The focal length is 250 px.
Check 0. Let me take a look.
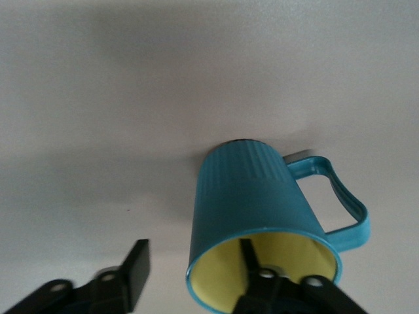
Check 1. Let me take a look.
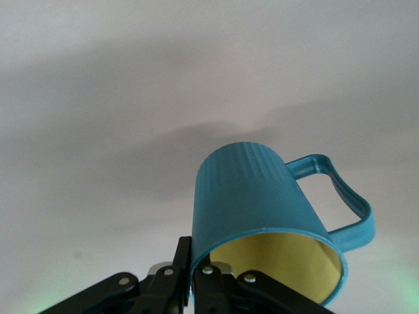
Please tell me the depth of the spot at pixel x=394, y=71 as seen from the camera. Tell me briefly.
Somewhere near 25.2 centimeters.

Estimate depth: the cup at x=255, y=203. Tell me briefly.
About 13.0 centimeters.

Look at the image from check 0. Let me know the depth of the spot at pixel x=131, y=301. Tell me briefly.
That's 12.0 centimeters.

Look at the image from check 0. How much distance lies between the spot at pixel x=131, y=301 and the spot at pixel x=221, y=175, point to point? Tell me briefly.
Straight line: 8.4 centimeters.

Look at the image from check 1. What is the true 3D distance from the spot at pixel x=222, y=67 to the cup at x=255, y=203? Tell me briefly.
I'd say 17.3 centimeters.

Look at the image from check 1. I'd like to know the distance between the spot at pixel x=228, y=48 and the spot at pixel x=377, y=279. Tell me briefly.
Around 43.4 centimeters.

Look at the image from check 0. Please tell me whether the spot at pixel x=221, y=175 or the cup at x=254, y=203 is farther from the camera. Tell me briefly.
The spot at pixel x=221, y=175, I'd say.

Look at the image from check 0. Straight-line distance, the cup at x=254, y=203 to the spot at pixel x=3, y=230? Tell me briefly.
Estimated: 26.0 centimeters.

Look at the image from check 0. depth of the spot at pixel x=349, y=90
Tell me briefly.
17.7 centimeters, roughly.

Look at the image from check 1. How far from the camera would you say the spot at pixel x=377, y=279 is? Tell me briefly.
Close to 41.3 centimeters.

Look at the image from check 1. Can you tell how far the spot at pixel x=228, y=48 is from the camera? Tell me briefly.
24.8 centimeters or so.

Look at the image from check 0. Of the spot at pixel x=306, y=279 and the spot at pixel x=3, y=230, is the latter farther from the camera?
Yes.

